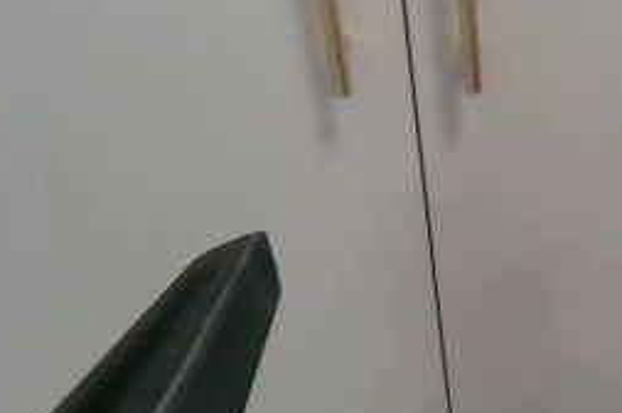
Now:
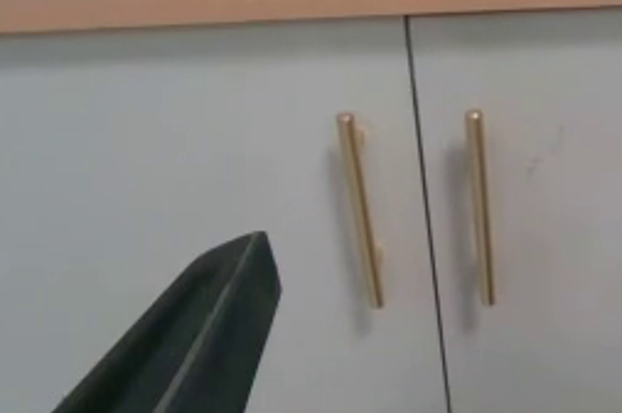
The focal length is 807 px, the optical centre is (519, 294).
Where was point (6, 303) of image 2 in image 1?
out of view
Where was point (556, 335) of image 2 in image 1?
[553, 148]
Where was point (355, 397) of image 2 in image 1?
[322, 230]
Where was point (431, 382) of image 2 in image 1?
[409, 210]
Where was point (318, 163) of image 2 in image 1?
out of view
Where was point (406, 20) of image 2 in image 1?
out of view
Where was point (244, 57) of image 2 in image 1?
out of view
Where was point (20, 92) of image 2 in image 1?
out of view
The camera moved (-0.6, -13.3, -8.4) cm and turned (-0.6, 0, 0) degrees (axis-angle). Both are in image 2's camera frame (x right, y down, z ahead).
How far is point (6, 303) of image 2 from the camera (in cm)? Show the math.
In image 1: out of view, so can't triangulate
Depth by eye ≈ 58.8 cm
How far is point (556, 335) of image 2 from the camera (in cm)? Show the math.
In image 1: (553, 148)
Lens distortion: small
With the camera's turn undone = (553, 148) rotated by (0.6, 0, 0) degrees = (553, 139)
Parallax in y = 139 - 335 = -196 px
Pixels from centre = 139 - 294 = -155 px
Depth = (focal length · move down - pixels from centre · move ahead) / parallax = (807 · (-13.3) - (-155) · (-8.4)) / (-196) = (-10733.1 - 1302) / (-196) = -12035.1 / (-196) = 61.4 cm
